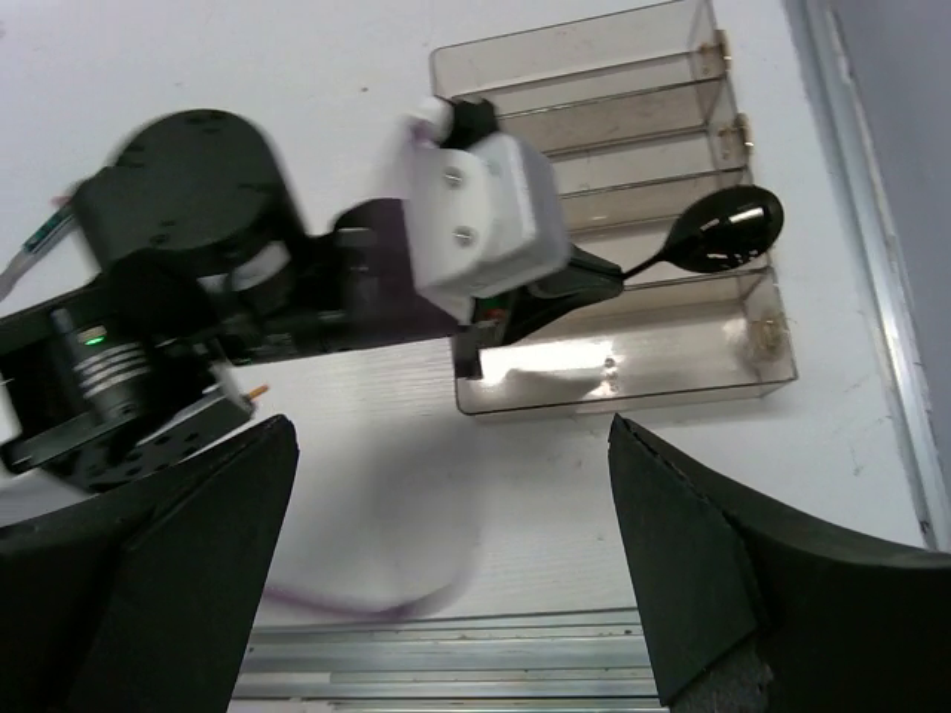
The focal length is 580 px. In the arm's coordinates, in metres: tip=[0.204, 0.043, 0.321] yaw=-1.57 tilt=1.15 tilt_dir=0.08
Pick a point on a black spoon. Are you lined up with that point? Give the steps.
Black spoon: pixel (731, 226)
Spot straight below the gripper: (538, 487)
Gap right in the picture ≈ 0.105 m
Gap up in the picture ≈ 0.109 m
Picture right, in the arm's axes = (cos(yaw), sin(yaw)) = (cos(-1.57), sin(-1.57)) = (0.001, -1.000)
Picture up, in the arm's axes = (-sin(yaw), cos(yaw)) = (1.000, 0.001)
Move = gap right × picture right + gap up × picture up = 0.105 × (0.001, -1.000) + 0.109 × (1.000, 0.001) = (0.109, -0.105) m
Goal = tip + move = (0.204, 0.043) + (0.109, -0.105) = (0.313, -0.062) m
Distance to move = √(0.109² + (-0.105)²) = 0.151 m
Lined up (within 0.02 m)? 0.151 ≥ 0.02, so no
